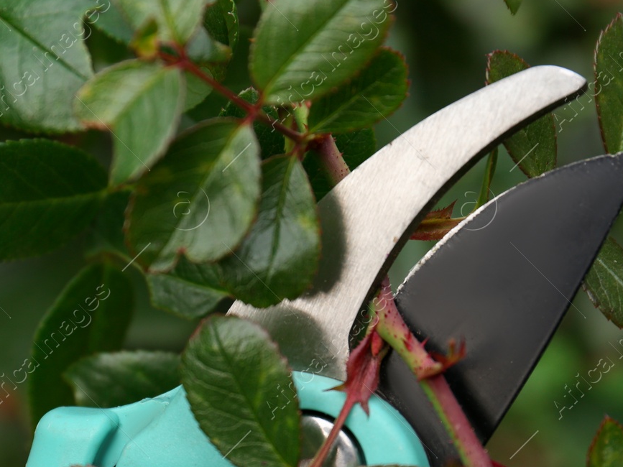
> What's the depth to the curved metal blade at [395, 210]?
Estimated at 20 centimeters.
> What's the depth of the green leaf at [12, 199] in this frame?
Somewhere near 21 centimeters.
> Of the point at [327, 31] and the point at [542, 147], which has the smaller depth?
The point at [327, 31], it seems.
